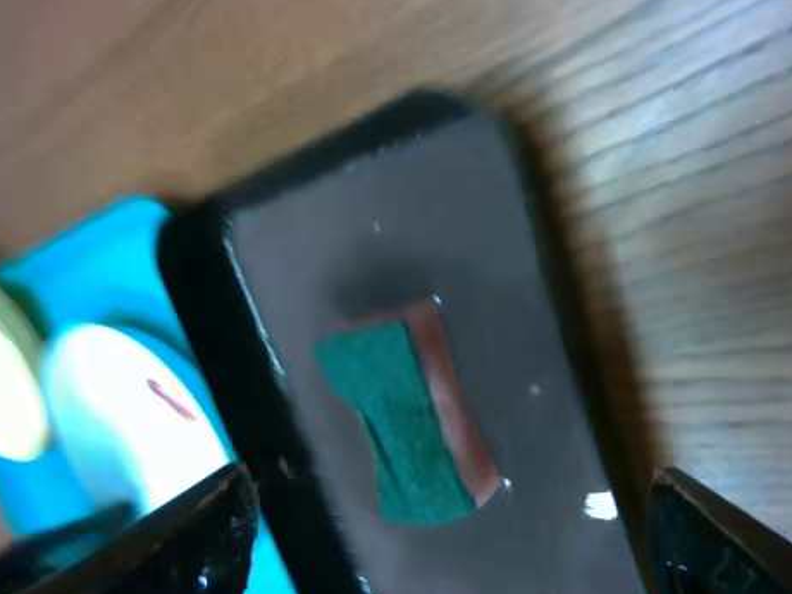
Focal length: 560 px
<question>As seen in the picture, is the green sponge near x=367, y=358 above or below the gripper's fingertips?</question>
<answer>above</answer>
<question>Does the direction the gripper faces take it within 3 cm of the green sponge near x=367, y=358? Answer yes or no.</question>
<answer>no</answer>
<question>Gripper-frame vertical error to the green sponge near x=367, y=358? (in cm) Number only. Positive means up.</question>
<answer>-5.2</answer>
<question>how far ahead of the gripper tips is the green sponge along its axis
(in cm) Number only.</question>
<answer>12.9</answer>
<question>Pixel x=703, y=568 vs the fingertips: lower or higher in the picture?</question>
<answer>lower</answer>
